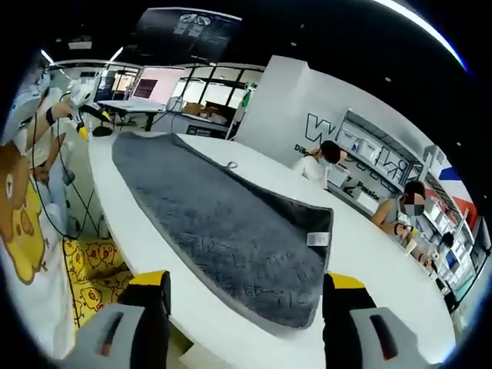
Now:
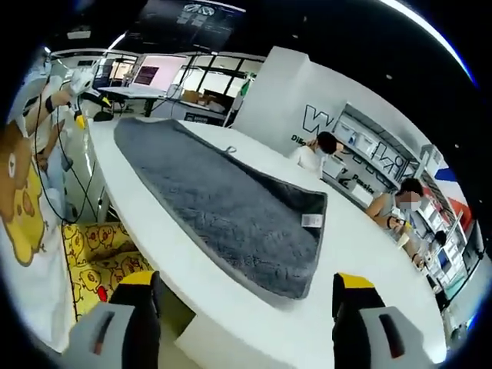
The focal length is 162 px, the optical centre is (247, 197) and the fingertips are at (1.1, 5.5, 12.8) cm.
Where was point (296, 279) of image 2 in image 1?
[301, 306]
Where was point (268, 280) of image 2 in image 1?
[271, 309]
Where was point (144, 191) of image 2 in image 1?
[140, 213]
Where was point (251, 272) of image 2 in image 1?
[252, 302]
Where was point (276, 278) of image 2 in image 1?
[279, 307]
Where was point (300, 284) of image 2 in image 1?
[306, 310]
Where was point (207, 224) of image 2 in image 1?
[204, 250]
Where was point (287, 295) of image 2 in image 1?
[291, 325]
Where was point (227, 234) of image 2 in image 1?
[226, 261]
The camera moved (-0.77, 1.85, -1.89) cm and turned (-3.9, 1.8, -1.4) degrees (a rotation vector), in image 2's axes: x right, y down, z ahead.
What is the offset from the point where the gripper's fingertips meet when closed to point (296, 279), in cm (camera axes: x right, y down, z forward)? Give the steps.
Match in image 1: (301, 306)
Lens distortion: too large to triangulate
Depth: about 21.3 cm
Right of the camera: about 7.3 cm
Down from the camera: about 12.2 cm
Offset = (right, down, depth) - fingertips = (7.3, 12.2, 21.3) - (1.1, 5.5, 12.8) = (6.2, 6.7, 8.5) cm
Between the fingers? no
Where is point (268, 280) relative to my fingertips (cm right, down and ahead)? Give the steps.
Match in image 1: (271, 309)
Lens distortion: too large to triangulate
Depth: about 19.5 cm
Right of the camera: about 2.8 cm
Down from the camera: about 11.0 cm
Offset = (right, down, depth) - fingertips = (2.8, 11.0, 19.5) - (1.1, 5.5, 12.8) = (1.7, 5.5, 6.7) cm
Between the fingers? no
